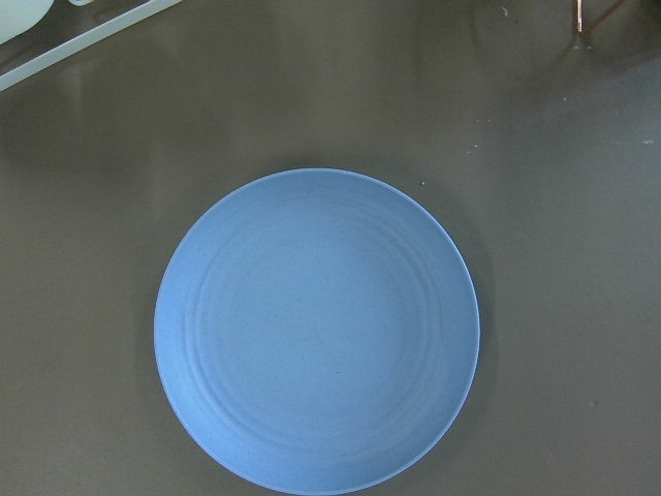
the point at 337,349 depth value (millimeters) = 354
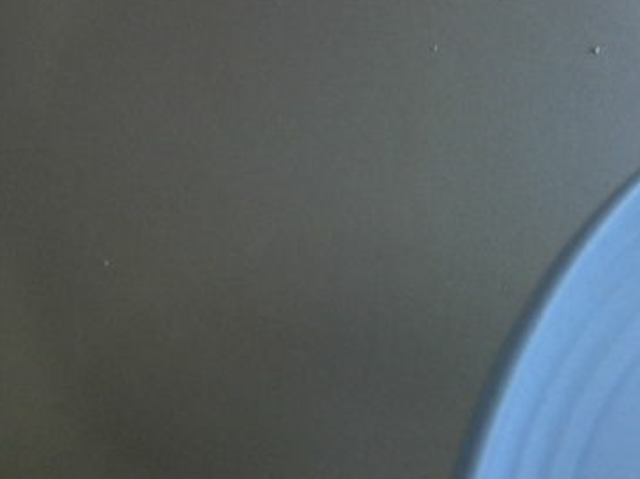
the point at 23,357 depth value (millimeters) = 238
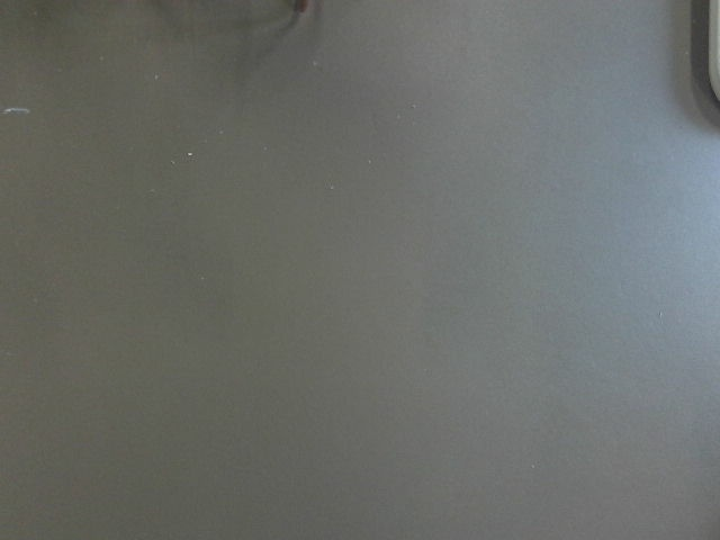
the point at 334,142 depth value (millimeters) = 275
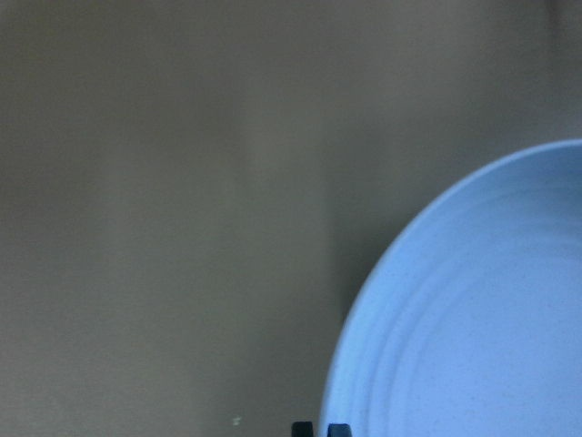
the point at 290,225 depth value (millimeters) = 213
